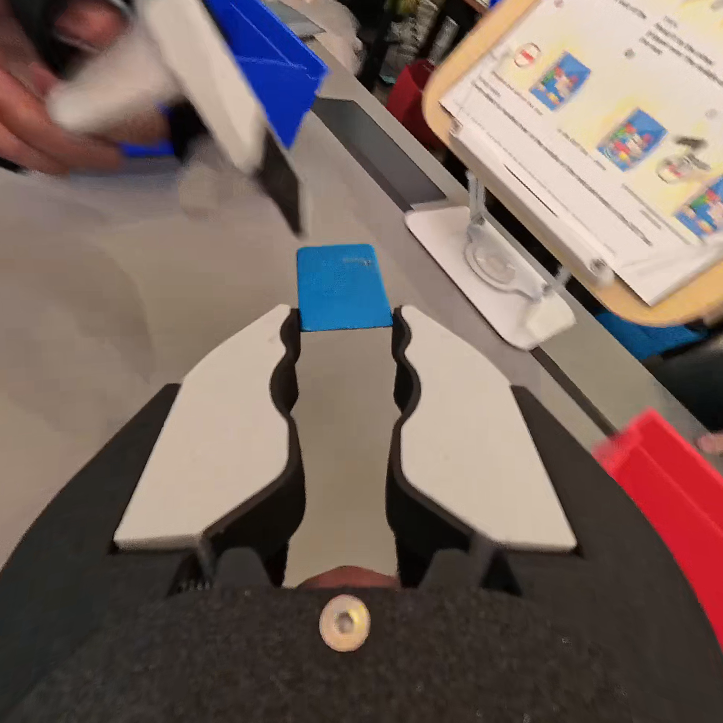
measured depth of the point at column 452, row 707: 45 mm.
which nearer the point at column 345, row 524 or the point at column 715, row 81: The point at column 345, row 524.
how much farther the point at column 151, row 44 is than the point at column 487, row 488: 47 mm.
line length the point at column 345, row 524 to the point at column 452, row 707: 239 mm.
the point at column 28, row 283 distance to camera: 270 mm.
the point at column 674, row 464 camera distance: 304 mm.
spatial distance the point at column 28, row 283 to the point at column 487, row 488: 329 mm.
